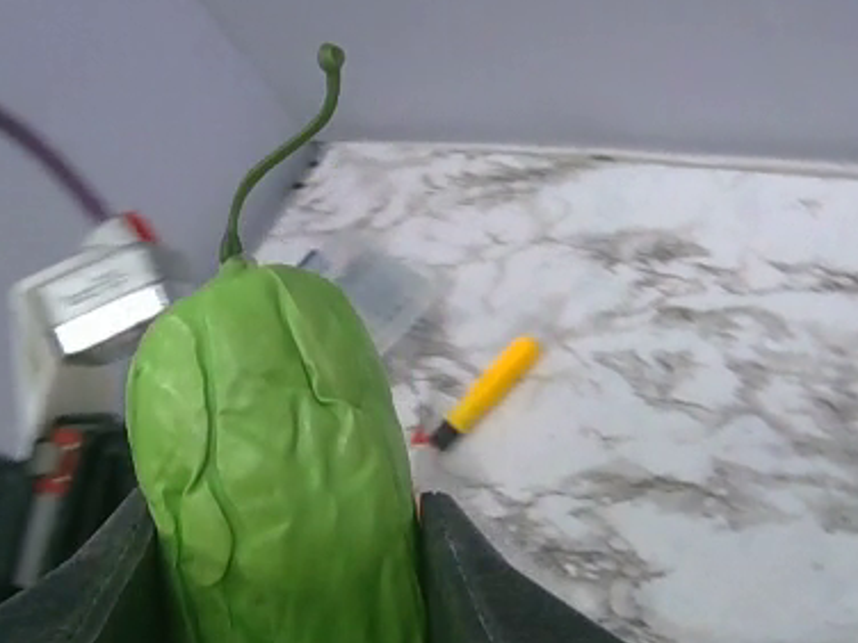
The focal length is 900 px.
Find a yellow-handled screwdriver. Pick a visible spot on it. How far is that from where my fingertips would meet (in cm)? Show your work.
Where the fingertips would meet: at (307, 511), depth: about 14.9 cm
Yellow-handled screwdriver: at (503, 375), depth: about 61.0 cm
Ahead = object depth - fingertip depth = 61.0 - 14.9 = 46.1 cm
Right of the fingertips: about 11.4 cm
Down from the fingertips: about -3.1 cm
Total distance = sqrt(ahead^2 + right^2 + down^2) = sqrt(46.1^2 + 11.4^2 + (-3.1)^2) = 47.6 cm
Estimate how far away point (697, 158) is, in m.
0.638
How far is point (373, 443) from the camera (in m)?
0.123
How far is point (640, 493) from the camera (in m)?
0.524
